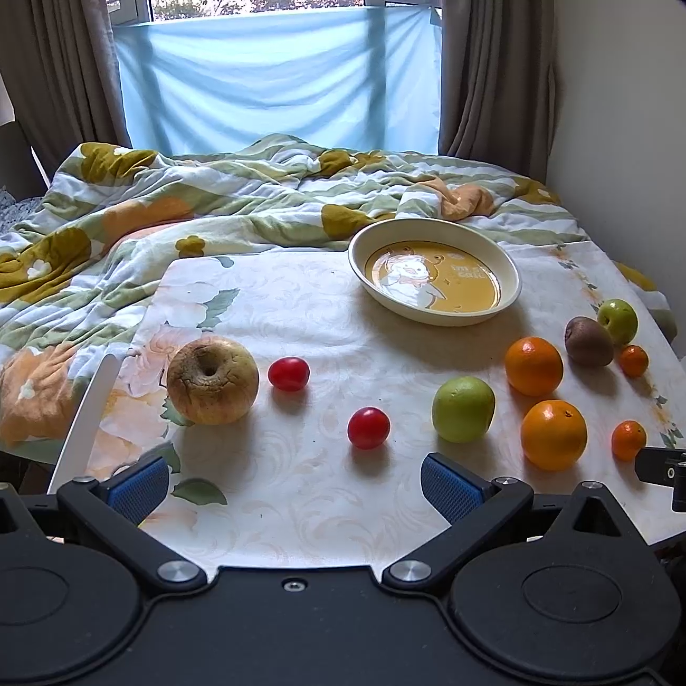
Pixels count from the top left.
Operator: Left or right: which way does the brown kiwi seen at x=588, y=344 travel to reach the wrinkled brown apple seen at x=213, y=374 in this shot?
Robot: left
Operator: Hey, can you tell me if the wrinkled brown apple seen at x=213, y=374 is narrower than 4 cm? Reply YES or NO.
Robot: NO
